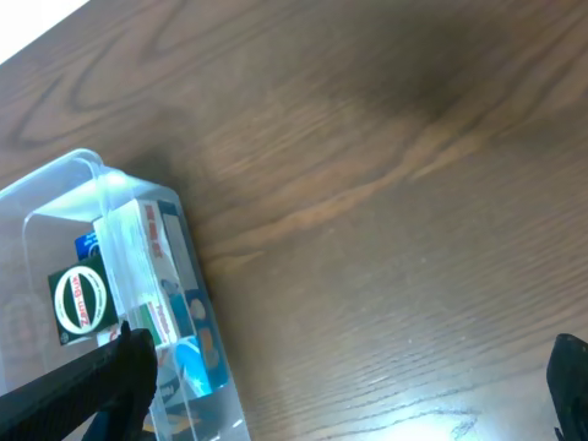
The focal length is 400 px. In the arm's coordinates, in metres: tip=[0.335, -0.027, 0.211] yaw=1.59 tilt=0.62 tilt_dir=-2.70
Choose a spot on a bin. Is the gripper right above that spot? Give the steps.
Bin: pixel (37, 214)
Where the gripper would land: (434, 299)
Offset right in the picture ≈ -0.328 m
Offset up in the picture ≈ 0.068 m
Picture right, in the arm's axes = (cos(yaw), sin(yaw)) = (cos(1.59), sin(1.59)) = (-0.019, 1.000)
Picture up, in the arm's axes = (-sin(yaw), cos(yaw)) = (-1.000, -0.019)
Move = offset right · picture right + offset up · picture up = -0.328 · (-0.019, 1.000) + 0.068 · (-1.000, -0.019) = (-0.062, -0.329) m
New position = tip + move = (0.335, -0.027) + (-0.062, -0.329) = (0.273, -0.356) m
Length of the move = √((-0.062)² + (-0.329)²) = 0.335 m
Lined up (within 0.02 m)? 0.335 ≥ 0.02, so no
